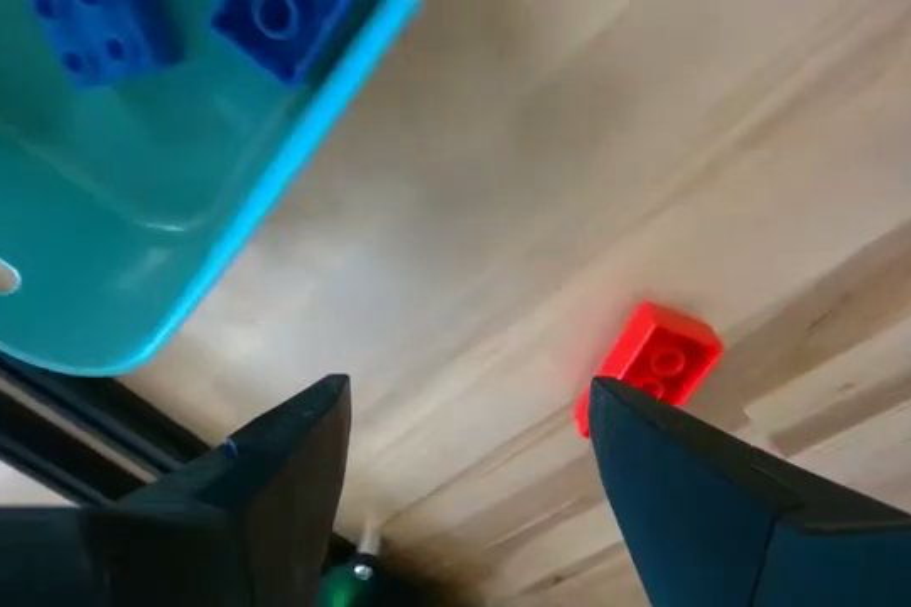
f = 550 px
Input: How far must I translate sideways so my jaws align with the red block @ 668,348?
A) left by 8.7 centimetres
B) right by 8.7 centimetres
Output: B)
Input: right shift needed to reach the blue block @ 110,36?
A) No
B) Yes
Output: A)
Input: At what distance from the camera does the blue block @ 110,36 appear?
A) 17.5 centimetres
B) 11.8 centimetres
Output: A)
Input: on the wrist cam picture how far up or down is the blue block @ 110,36 from where the fingers aim
A) up by 7.9 centimetres
B) down by 7.9 centimetres
Output: A)
